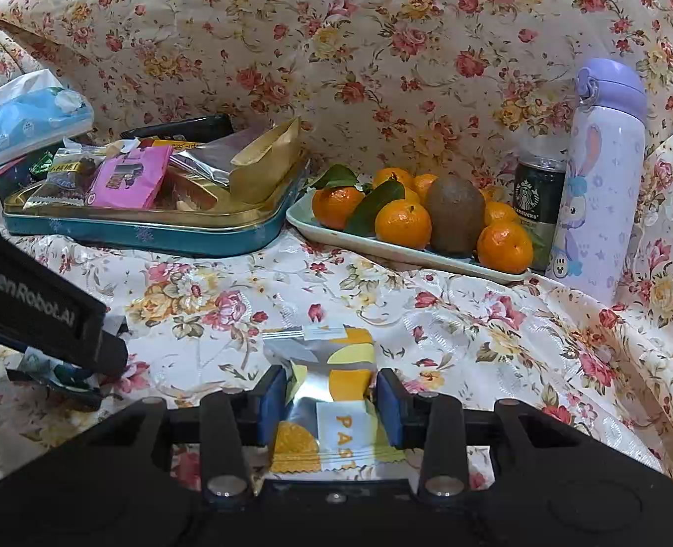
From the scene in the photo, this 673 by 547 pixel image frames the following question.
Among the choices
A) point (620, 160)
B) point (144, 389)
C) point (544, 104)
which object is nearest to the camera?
point (144, 389)

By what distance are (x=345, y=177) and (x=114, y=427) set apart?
0.239 metres

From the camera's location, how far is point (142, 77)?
1.134ft

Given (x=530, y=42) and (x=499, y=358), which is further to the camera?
(x=530, y=42)

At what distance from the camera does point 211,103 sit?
0.365m

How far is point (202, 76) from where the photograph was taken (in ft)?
1.105

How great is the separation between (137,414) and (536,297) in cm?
23.2

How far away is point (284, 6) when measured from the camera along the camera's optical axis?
0.887 ft

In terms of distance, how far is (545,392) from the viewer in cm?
15.8

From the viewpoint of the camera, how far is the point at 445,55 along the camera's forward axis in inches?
10.59

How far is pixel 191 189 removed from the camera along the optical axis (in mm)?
266

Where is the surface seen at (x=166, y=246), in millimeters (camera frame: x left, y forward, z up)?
(119, 242, 20)

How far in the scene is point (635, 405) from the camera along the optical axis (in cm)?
14.8

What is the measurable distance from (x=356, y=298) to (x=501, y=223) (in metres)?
0.125

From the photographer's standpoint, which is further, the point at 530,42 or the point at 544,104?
the point at 544,104

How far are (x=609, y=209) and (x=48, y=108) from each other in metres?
0.537

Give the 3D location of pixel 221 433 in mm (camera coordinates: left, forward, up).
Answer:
(25, 71, -34)

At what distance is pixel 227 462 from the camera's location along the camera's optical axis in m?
0.060

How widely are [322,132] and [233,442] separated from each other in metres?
0.344

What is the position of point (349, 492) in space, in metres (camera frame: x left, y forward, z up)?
(-0.002, 0.054, -0.036)

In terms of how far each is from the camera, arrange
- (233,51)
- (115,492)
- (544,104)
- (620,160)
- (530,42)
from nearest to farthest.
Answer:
1. (115,492)
2. (620,160)
3. (530,42)
4. (544,104)
5. (233,51)

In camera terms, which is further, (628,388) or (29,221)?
(29,221)

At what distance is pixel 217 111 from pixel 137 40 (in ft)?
0.434
